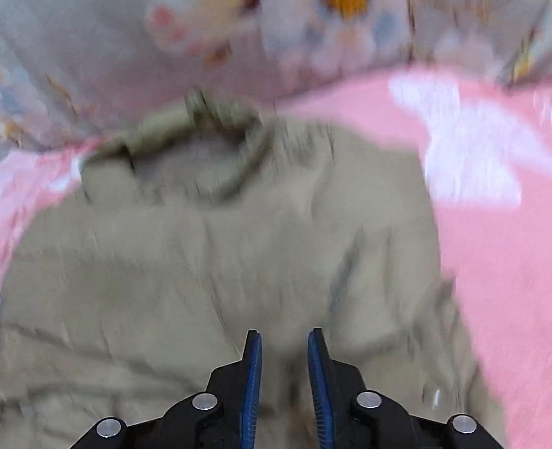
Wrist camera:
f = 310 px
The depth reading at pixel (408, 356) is 156 millimeters.
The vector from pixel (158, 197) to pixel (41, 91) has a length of 383 millimeters.
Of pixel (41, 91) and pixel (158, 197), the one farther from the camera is pixel (41, 91).
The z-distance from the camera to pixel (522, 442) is 107 millimeters.
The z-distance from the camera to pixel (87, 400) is 158 millimeters.
